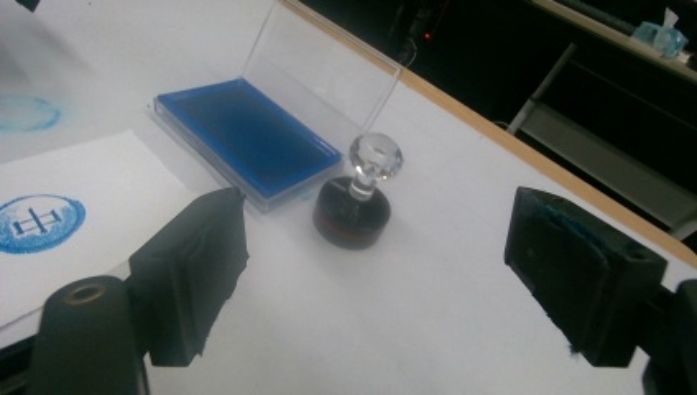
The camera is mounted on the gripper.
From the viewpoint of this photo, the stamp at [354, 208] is 24 centimetres away.
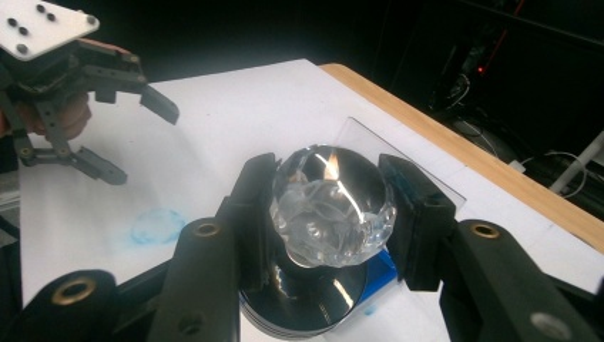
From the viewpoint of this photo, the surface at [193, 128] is 43 centimetres away.
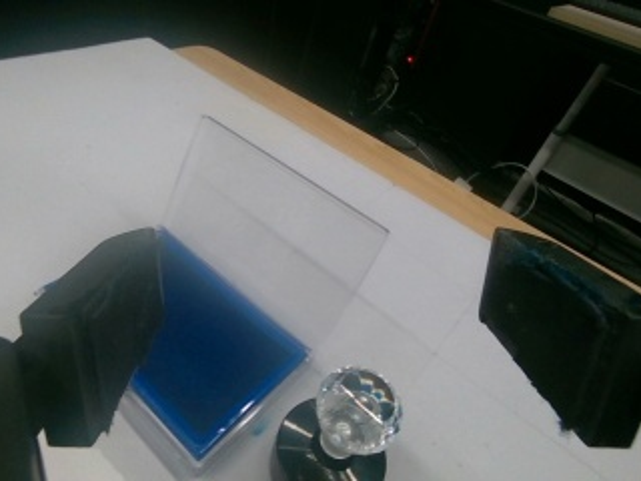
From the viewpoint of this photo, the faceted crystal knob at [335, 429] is 17 centimetres away.
